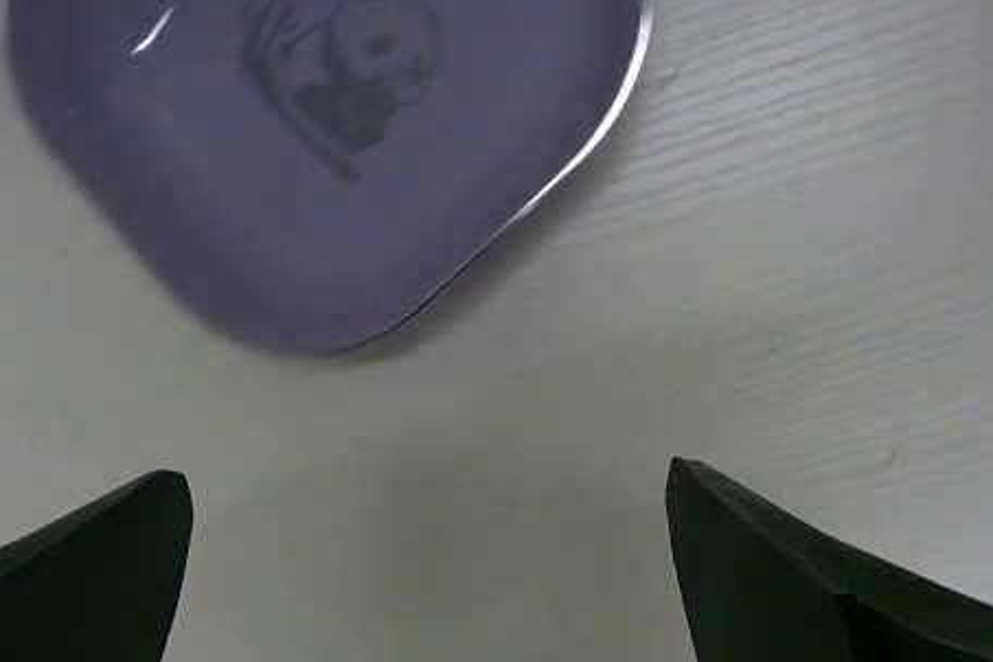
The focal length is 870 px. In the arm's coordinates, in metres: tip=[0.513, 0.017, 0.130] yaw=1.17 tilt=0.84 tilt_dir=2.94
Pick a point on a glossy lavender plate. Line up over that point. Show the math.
Glossy lavender plate: pixel (318, 60)
Where the gripper would land: (514, 423)
Gap right in the image ≈ -0.051 m
Gap up in the image ≈ 0.101 m
Image right, in the arm's axes = (cos(yaw), sin(yaw)) = (cos(1.17), sin(1.17)) = (0.390, 0.921)
Image up, in the arm's axes = (-sin(yaw), cos(yaw)) = (-0.921, 0.390)
Move = gap right · image right + gap up · image up = -0.051 · (0.390, 0.921) + 0.101 · (-0.921, 0.390) = (-0.113, -0.008) m
Goal = tip + move = (0.513, 0.017) + (-0.113, -0.008) = (0.400, 0.009) m
Length of the move = √((-0.113)² + (-0.008)²) = 0.113 m
Already lined up (within 0.02 m)? 0.113 ≥ 0.02, so no
